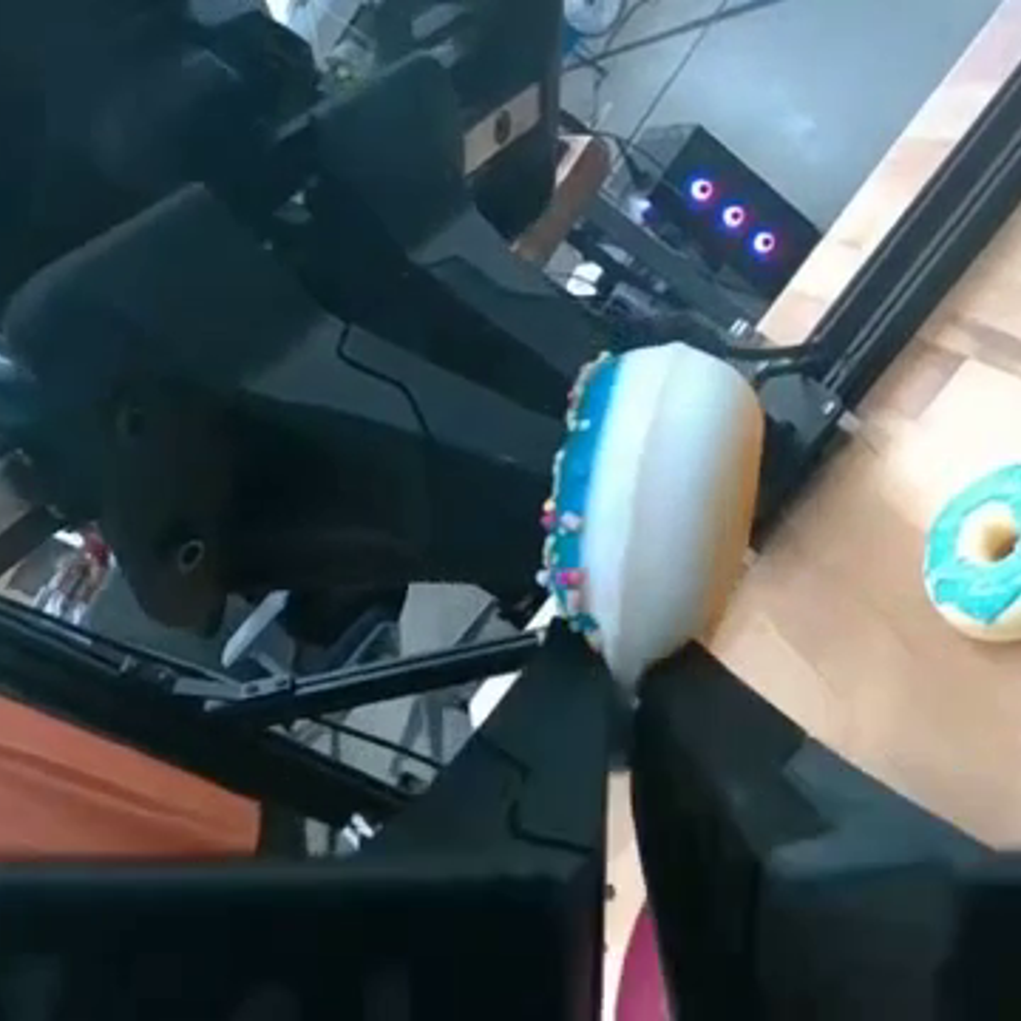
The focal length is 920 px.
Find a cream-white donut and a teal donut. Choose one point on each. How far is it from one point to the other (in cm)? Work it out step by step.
Cream-white donut: pixel (653, 494), depth ≈ 9.3 cm
Teal donut: pixel (977, 585), depth ≈ 40.7 cm
Gap in the image plane ≈ 18.7 cm
Depth gap = 40.7 - 9.3 = 31.4 cm
Straight-line distance = sqrt(gap in the image plane^2 + depth gap^2) = sqrt(18.7^2 + 31.4^2) = 36.5 cm
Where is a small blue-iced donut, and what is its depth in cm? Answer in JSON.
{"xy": [1019, 534], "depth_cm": 40.2}
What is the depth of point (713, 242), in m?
2.725
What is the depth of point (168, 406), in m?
0.115
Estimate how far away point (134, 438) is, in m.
0.113
